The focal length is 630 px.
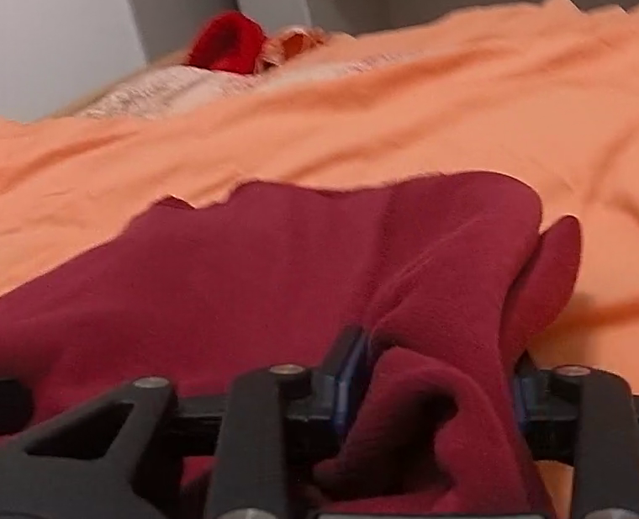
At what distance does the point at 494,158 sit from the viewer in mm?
354

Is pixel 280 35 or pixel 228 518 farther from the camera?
pixel 280 35

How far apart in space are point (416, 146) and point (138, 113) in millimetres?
715

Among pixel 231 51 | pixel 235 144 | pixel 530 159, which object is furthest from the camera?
pixel 231 51

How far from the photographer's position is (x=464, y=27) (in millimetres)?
1064

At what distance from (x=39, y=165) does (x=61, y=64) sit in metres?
1.380

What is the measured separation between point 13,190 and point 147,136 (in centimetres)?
18.0

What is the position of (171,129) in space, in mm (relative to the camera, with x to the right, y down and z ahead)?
(-150, -124, 597)

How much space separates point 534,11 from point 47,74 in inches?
58.59

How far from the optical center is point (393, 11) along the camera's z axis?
2.284 metres

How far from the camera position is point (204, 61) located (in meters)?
1.340

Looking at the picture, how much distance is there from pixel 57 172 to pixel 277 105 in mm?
254

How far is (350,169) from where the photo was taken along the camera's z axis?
41.3 centimetres

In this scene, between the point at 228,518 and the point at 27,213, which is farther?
the point at 27,213

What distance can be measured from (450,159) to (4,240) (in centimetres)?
40.0

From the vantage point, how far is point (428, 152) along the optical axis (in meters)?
0.392

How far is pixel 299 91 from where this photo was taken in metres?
0.570

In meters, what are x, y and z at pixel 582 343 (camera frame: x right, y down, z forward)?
(0.089, 0.030, 0.199)

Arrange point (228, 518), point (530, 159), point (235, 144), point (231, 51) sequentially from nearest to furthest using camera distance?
1. point (228, 518)
2. point (530, 159)
3. point (235, 144)
4. point (231, 51)

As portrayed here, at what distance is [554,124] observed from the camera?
14.55 inches

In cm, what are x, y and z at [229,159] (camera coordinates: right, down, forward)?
(-7.6, -8.2, 51.5)

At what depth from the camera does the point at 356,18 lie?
2.115m

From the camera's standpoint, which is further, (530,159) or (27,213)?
(27,213)
